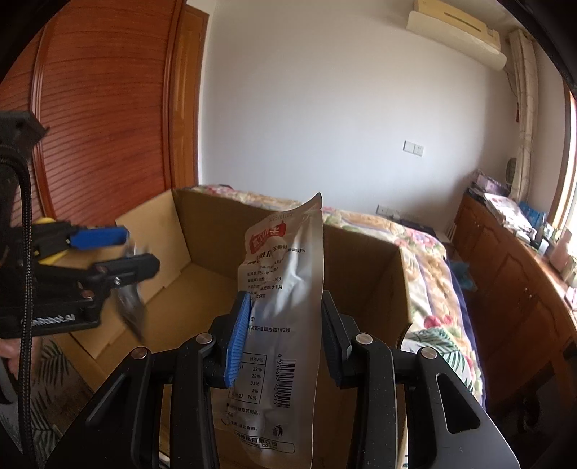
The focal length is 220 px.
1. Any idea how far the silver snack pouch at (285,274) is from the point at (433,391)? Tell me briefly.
Close to 0.09 m.
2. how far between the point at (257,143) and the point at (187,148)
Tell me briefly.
Close to 0.66 m.
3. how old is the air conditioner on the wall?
Can't tell its age from the photo.
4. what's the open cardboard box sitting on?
The box is sitting on a floral-patterned cloth.
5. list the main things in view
gripper jaws, silver wrapper, cardboard box, another black gripper, floral cloth, wooden desk, wall air conditioner, curtain, wooden door
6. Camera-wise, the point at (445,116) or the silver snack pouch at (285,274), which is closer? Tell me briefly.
That would be the silver snack pouch at (285,274).
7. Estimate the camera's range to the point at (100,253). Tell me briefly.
It's 0.18 m away.
